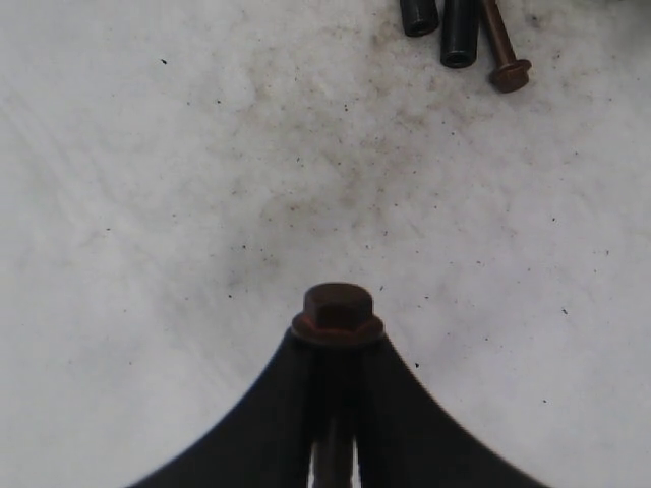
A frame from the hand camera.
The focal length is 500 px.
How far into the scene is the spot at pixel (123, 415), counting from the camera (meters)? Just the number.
0.227

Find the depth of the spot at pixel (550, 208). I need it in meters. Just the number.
0.256

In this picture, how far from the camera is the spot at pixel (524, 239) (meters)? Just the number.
0.253

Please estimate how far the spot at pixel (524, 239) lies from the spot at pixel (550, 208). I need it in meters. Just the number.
0.021

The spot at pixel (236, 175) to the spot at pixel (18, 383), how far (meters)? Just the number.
0.134

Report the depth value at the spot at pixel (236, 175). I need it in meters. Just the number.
0.246

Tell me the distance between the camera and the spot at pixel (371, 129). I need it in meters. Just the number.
0.254

